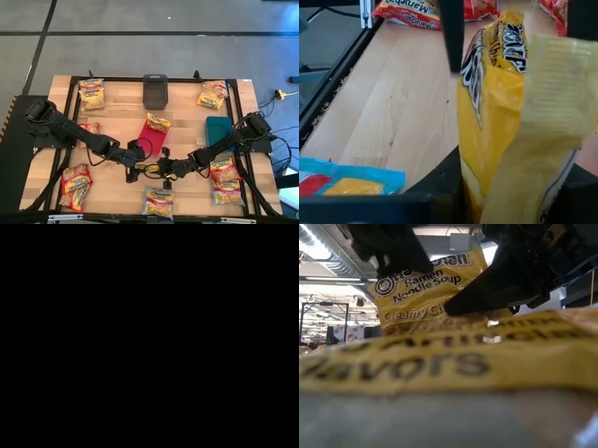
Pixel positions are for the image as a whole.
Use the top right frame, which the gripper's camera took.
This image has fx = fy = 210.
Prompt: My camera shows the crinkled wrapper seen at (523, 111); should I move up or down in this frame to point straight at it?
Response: up

